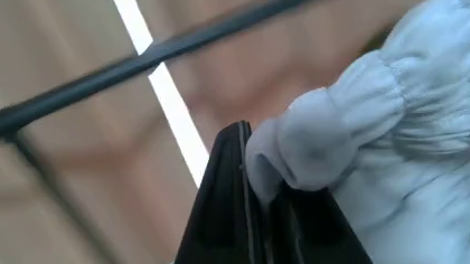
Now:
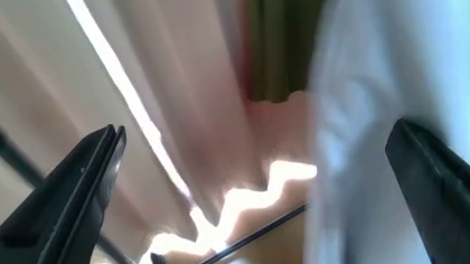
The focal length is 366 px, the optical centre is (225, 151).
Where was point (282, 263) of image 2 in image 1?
out of view
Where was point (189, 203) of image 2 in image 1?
out of view
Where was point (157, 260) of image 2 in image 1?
out of view
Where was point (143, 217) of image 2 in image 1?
out of view
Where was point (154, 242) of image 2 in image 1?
out of view
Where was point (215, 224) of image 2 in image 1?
out of view
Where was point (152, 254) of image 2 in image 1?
out of view
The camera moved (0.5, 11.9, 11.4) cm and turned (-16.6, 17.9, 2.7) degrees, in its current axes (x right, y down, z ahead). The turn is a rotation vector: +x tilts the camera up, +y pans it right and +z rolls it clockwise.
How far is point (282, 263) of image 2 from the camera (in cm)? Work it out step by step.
Same point in image 1: out of view, so can't triangulate
Estimated depth ≈ 107.3 cm
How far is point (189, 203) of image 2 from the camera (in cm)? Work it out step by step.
Same point in image 1: out of view, so can't triangulate
Estimated depth ≈ 95.3 cm
